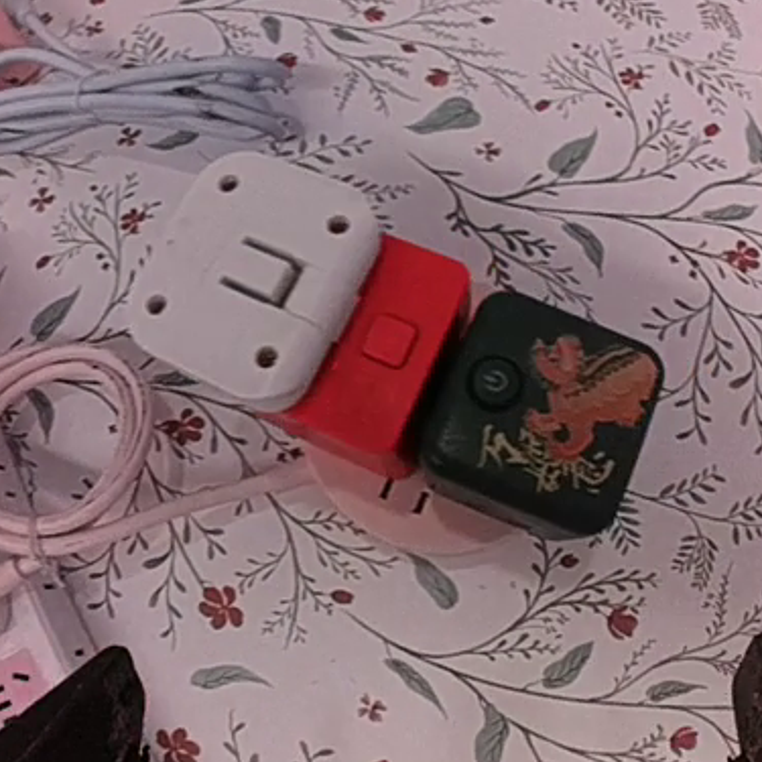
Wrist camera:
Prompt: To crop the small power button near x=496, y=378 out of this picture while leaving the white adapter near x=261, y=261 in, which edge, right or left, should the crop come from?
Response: right

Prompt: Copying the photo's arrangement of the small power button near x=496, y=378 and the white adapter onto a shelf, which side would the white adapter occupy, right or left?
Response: left

